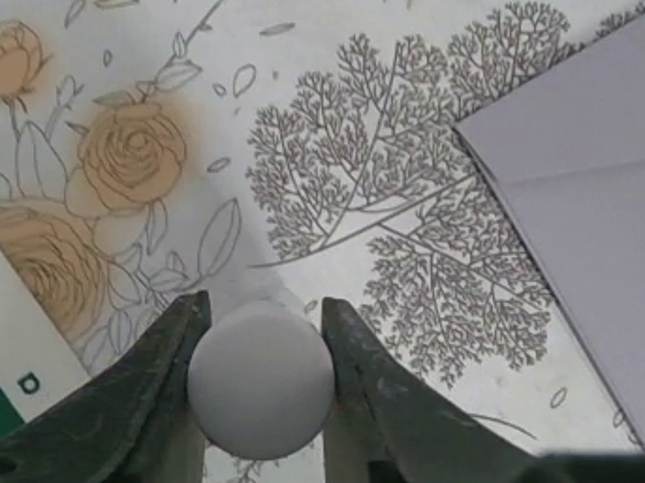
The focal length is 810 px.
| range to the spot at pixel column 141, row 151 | 201 mm |
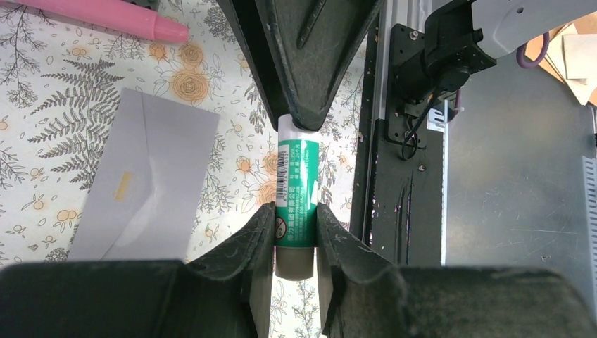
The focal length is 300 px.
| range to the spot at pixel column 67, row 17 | 340 mm |
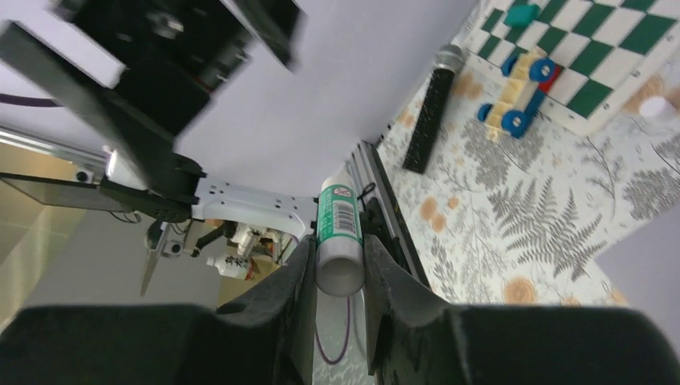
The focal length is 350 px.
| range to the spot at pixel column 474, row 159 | 513 mm |
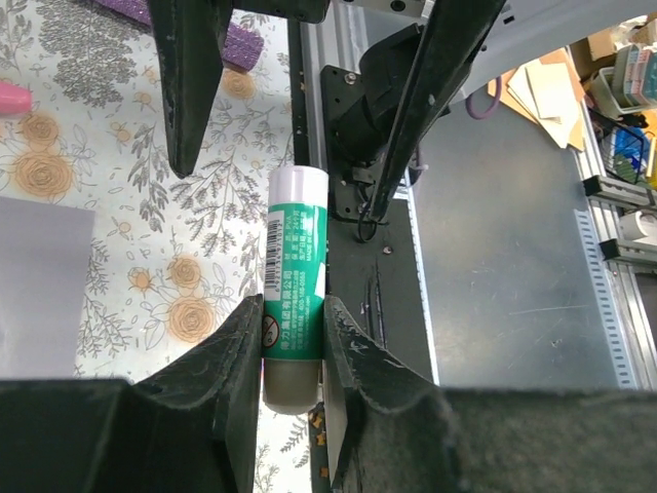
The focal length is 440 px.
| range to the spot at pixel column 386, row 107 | 413 mm |
